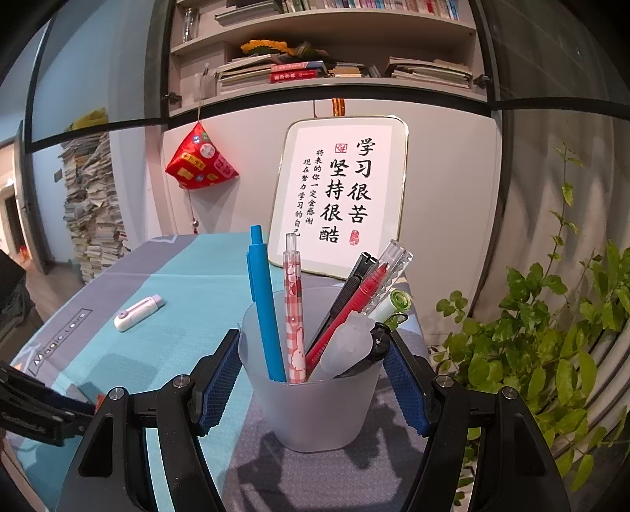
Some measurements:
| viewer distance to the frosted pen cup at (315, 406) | 0.098 m |
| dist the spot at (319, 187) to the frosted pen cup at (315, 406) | 0.298 m |
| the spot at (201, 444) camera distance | 0.132 m |
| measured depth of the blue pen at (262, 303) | 0.102 m |
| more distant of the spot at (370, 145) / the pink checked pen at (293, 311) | the spot at (370, 145) |
